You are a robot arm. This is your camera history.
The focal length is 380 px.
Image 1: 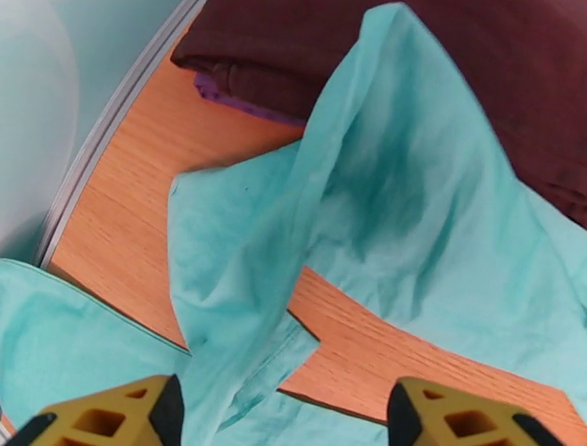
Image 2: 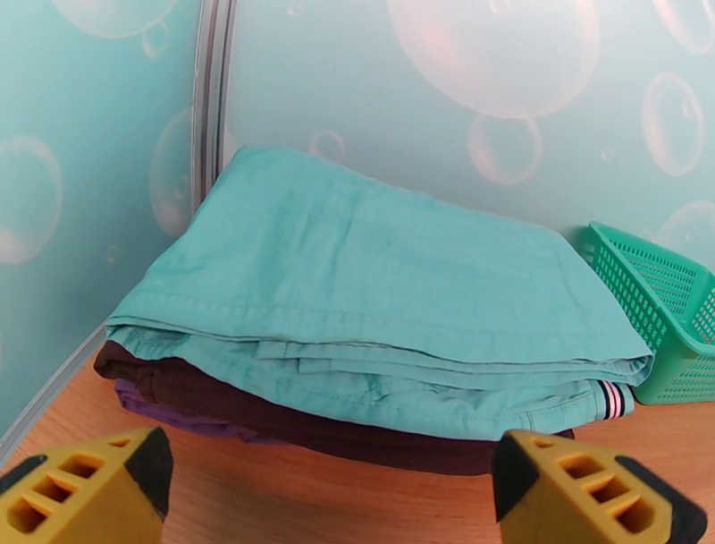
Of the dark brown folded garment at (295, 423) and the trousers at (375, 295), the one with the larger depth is the trousers.
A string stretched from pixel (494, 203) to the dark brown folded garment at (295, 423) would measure 388 mm.
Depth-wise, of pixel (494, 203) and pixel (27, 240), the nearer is pixel (27, 240).
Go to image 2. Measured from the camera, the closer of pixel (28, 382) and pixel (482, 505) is pixel (482, 505).
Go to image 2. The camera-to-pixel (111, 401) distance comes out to 220 mm.
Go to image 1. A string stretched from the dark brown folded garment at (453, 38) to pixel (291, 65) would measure 111 mm.
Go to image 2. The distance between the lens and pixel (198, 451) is 205 mm.
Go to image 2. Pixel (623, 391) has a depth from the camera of 187 mm.
